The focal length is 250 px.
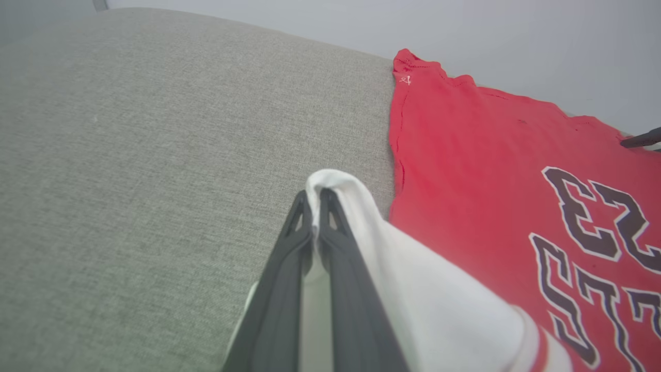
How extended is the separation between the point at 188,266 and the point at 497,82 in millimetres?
601

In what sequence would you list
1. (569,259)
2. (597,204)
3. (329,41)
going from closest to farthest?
(569,259) < (597,204) < (329,41)

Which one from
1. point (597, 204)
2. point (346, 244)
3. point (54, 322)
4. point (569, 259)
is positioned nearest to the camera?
point (346, 244)

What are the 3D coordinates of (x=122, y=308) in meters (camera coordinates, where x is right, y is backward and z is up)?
(-0.087, -0.103, -0.056)

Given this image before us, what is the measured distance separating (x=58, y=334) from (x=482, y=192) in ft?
0.789

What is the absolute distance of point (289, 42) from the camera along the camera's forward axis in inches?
12.37

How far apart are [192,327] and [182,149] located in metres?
0.105

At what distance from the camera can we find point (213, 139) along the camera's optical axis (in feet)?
0.556

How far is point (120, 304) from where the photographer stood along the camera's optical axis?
104mm

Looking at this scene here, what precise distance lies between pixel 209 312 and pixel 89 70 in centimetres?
23.1

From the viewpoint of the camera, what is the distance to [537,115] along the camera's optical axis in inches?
11.49

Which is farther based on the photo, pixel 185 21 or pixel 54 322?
pixel 185 21

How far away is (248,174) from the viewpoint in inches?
6.12

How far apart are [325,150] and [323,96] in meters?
0.071

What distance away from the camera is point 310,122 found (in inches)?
7.83

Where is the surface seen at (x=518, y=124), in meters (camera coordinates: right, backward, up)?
(0.199, -0.263, 0.055)

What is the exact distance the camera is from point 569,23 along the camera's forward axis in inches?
16.08

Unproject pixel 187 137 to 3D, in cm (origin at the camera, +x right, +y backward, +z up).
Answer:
(-9.4, -16.7, 2.6)

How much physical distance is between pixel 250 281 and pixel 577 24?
62.6 cm

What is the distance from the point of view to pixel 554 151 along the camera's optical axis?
0.239 meters

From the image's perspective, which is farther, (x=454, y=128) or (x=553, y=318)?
(x=454, y=128)

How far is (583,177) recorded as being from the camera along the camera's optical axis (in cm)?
21.7

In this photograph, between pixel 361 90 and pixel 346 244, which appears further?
pixel 361 90
